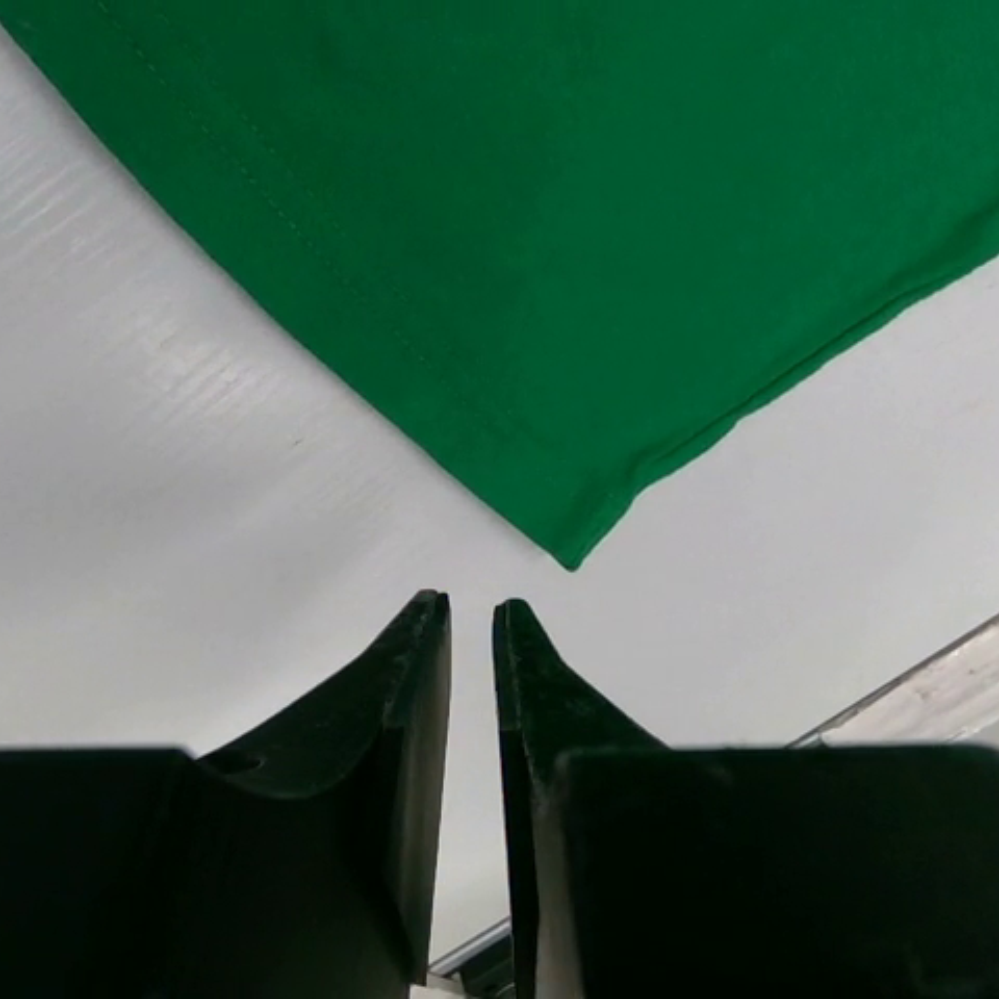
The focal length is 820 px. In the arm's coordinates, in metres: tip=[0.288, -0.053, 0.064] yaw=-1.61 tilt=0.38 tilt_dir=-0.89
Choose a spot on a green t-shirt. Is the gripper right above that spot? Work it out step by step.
Green t-shirt: pixel (571, 229)
Going straight down, the gripper lands at: (415, 451)
Offset right in the picture ≈ 0.035 m
Offset up in the picture ≈ 0.049 m
Picture right, in the arm's axes = (cos(yaw), sin(yaw)) = (cos(-1.61), sin(-1.61)) = (-0.039, -0.999)
Picture up, in the arm's axes = (-sin(yaw), cos(yaw)) = (0.999, -0.039)
Move = offset right × picture right + offset up × picture up = 0.035 × (-0.039, -0.999) + 0.049 × (0.999, -0.039) = (0.048, -0.037) m
Goal = tip + move = (0.288, -0.053) + (0.048, -0.037) = (0.336, -0.090) m
Length of the move = √(0.048² + (-0.037)²) = 0.061 m
Lined up (within 0.02 m)? 0.061 ≥ 0.02, so no
